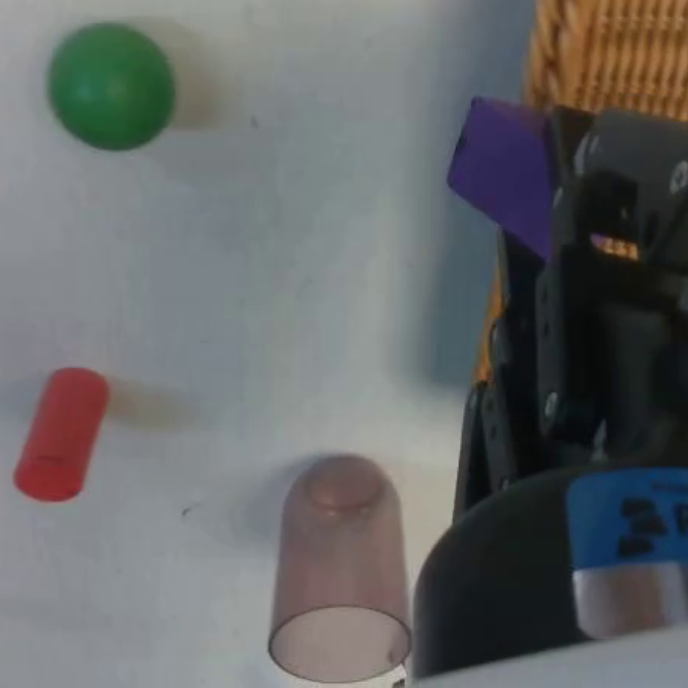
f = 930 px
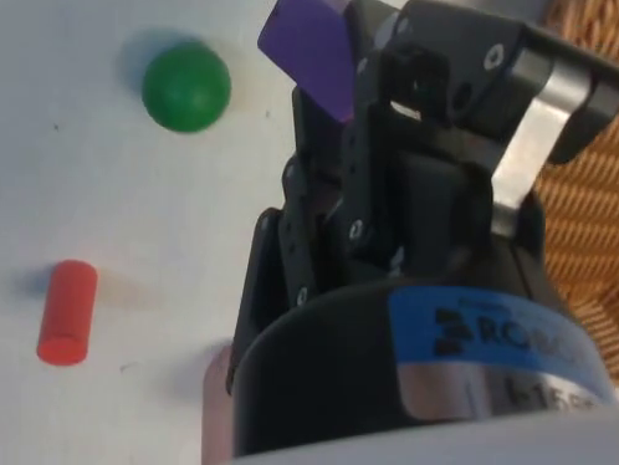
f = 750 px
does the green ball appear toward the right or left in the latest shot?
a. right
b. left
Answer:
b
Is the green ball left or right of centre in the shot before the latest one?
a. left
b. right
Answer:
a
